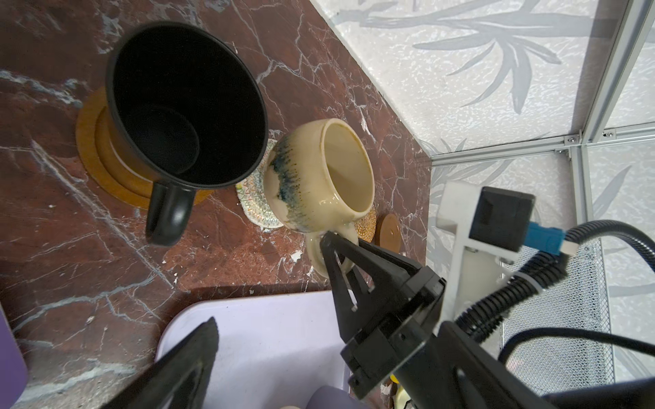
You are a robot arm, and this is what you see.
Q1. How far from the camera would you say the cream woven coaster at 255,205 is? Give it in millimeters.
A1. Approximately 278 millimeters.

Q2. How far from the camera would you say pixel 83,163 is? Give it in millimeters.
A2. Approximately 169 millimeters.

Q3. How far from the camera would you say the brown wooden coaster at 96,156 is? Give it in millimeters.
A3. Approximately 173 millimeters.

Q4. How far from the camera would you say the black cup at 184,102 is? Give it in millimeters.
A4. Approximately 197 millimeters.

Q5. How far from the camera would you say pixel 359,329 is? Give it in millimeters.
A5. Approximately 162 millimeters.

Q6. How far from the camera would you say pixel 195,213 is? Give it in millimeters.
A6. Approximately 235 millimeters.

